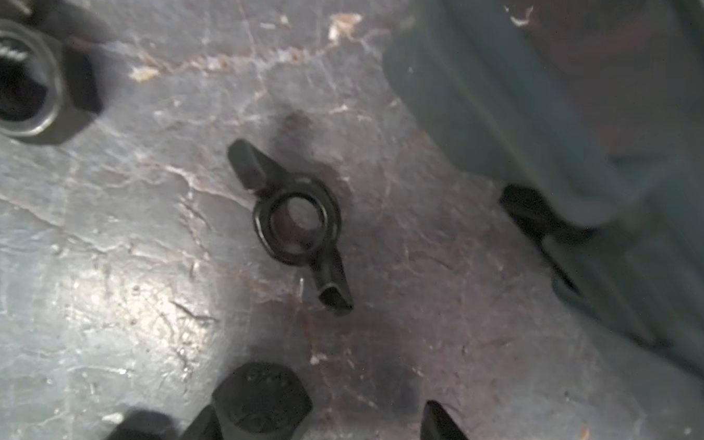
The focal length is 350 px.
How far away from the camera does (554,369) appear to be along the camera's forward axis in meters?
0.105

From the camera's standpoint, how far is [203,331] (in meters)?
0.089

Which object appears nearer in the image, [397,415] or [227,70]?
[227,70]

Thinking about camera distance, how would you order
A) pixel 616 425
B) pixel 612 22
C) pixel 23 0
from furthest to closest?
pixel 616 425
pixel 612 22
pixel 23 0

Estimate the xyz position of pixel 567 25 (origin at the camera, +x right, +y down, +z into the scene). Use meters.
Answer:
(0.049, -0.041, 0.086)

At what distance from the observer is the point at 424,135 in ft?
0.290

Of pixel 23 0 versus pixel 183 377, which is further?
pixel 183 377

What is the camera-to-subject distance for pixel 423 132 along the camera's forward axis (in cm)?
8.8

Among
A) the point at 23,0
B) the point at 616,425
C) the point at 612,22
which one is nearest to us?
the point at 23,0

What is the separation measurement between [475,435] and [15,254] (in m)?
0.133

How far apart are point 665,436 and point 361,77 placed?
0.136 metres

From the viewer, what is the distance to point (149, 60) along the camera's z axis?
3.03 inches

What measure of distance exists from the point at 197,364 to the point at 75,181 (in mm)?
52

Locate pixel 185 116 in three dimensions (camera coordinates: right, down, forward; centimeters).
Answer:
(-3.9, -2.3, 8.0)

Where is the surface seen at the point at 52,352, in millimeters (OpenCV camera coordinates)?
(-79, 32, 85)

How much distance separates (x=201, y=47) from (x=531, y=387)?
0.122 m

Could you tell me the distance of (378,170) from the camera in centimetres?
8.8

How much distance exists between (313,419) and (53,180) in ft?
0.290

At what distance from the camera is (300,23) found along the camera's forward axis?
0.263 ft

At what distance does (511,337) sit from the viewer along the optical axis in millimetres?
101

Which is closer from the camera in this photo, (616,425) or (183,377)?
(183,377)

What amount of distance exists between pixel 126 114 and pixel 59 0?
25mm

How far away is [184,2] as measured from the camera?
7.6cm
